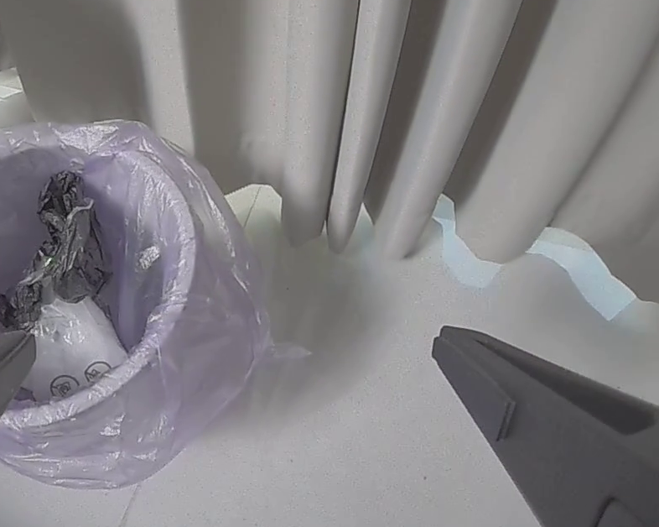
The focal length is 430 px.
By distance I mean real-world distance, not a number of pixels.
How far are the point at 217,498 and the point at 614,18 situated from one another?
1.746 feet

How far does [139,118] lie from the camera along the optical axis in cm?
50.6

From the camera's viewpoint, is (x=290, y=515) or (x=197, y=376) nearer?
(x=197, y=376)

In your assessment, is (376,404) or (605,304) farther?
(605,304)

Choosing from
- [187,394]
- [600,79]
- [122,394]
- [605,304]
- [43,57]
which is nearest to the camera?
[122,394]

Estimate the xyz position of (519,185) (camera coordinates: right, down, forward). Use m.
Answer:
(0.200, -0.072, 0.446)

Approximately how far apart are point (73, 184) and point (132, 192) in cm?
5.7

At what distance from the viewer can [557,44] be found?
12.99 inches

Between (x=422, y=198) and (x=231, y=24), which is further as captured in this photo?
(x=422, y=198)

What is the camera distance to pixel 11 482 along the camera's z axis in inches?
13.89

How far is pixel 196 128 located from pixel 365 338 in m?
0.303

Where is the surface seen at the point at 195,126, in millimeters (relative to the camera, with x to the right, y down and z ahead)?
(-135, -136, 410)

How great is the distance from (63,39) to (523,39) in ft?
1.610

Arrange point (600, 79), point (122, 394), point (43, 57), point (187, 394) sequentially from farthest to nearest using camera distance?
point (43, 57)
point (600, 79)
point (187, 394)
point (122, 394)

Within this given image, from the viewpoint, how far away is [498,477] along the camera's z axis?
0.452 m

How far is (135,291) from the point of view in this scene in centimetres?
32.3

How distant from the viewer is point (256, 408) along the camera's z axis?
1.514 ft

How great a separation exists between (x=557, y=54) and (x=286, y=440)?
43.7cm

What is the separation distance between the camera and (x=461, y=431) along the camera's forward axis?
0.477 m

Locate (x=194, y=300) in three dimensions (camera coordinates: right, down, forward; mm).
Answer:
(-80, 24, 259)

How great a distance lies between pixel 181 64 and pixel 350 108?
0.160m

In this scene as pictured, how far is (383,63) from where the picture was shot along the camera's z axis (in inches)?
11.59

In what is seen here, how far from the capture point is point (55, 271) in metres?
0.305
